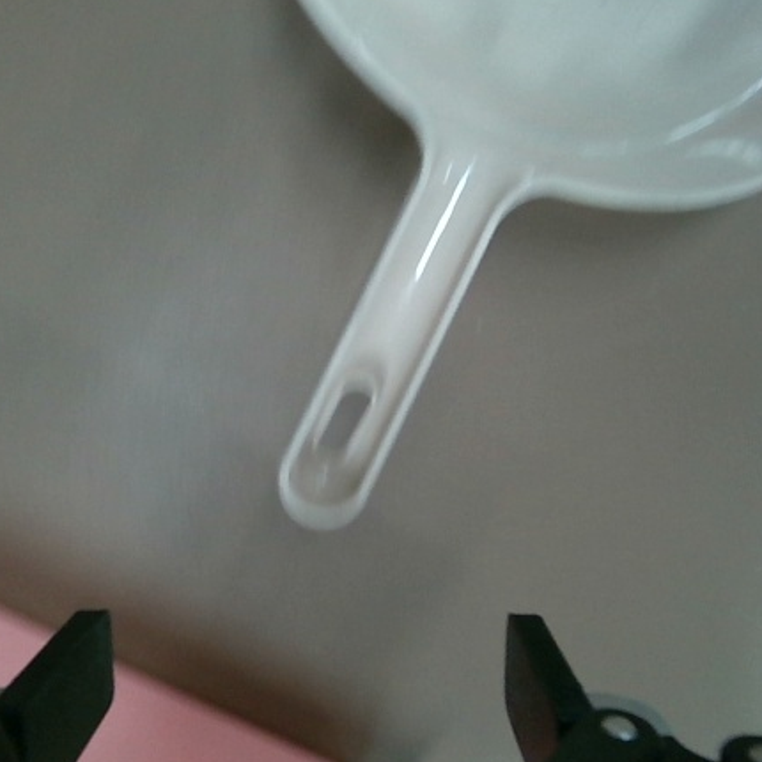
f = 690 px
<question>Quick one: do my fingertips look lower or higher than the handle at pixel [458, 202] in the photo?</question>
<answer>Lower.</answer>
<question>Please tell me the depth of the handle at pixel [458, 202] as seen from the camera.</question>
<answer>About 0.231 m.</answer>
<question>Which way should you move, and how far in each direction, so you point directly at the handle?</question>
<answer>0.046 m to the right; 0.121 m up.</answer>
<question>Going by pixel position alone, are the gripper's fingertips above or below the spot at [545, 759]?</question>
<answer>Above.</answer>
